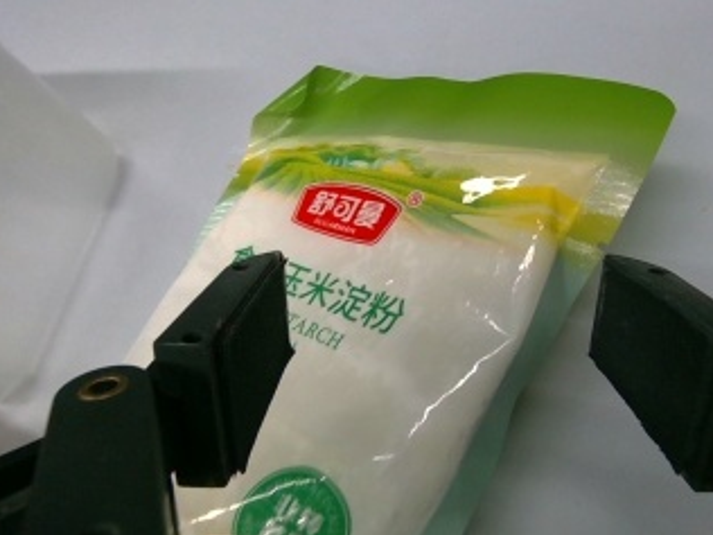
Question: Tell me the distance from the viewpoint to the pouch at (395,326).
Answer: 13.0 cm

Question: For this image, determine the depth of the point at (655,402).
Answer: 7.8 cm

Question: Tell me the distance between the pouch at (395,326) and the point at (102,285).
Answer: 15.1 cm

